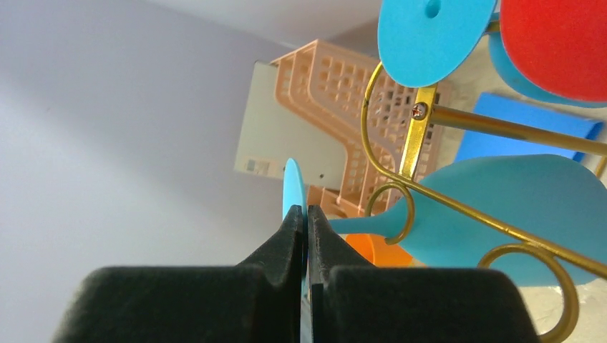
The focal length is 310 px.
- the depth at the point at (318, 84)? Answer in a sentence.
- I'd say 45.2cm.
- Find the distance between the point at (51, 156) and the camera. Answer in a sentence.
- The camera is 67.6cm from the point at (51, 156).
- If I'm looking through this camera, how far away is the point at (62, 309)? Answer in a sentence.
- The point at (62, 309) sits about 73.2cm away.
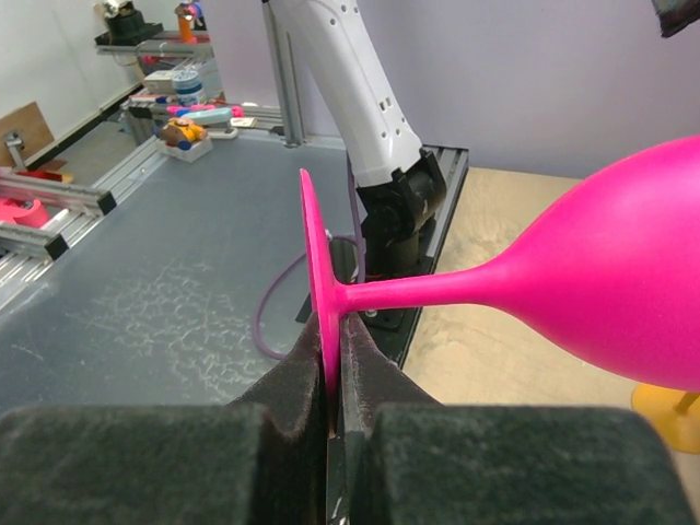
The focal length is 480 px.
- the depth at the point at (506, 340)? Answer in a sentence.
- I'd say 50.7cm.
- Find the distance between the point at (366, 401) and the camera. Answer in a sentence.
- The camera is 7.7cm from the point at (366, 401).
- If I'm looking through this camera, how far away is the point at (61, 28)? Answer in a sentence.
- The point at (61, 28) sits about 256.4cm away.
